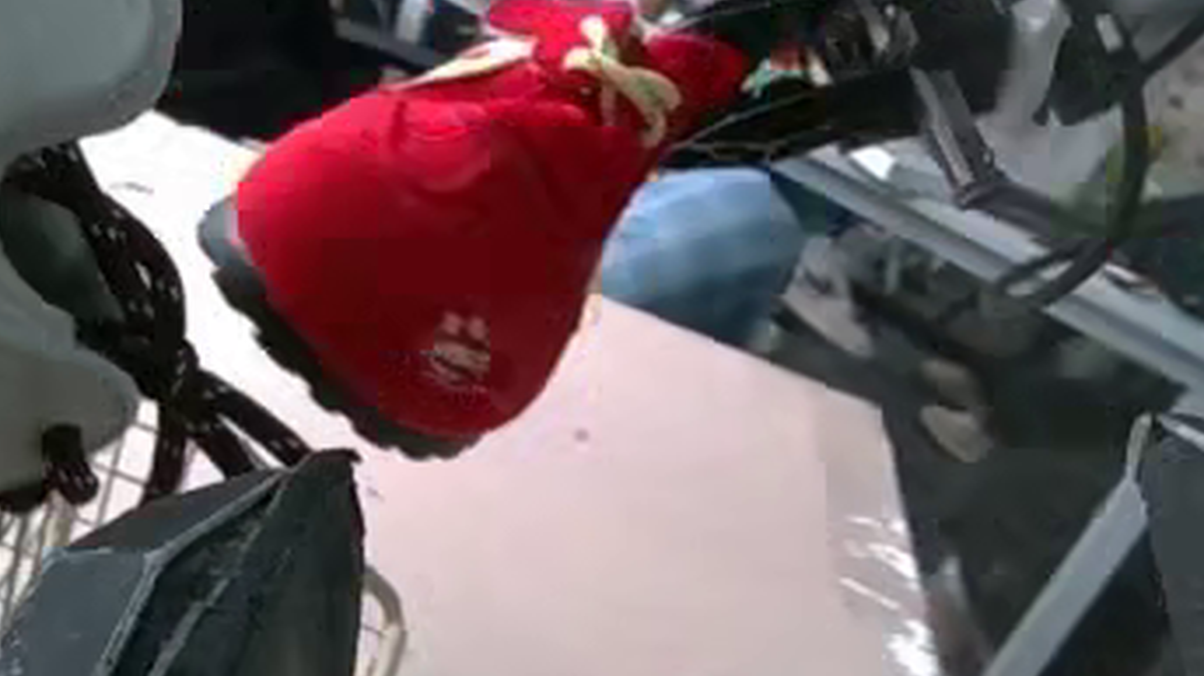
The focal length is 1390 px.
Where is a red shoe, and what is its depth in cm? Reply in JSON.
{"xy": [411, 246], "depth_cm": 26.2}
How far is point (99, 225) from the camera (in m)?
0.191
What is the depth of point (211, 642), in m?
0.071
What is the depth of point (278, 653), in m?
0.079
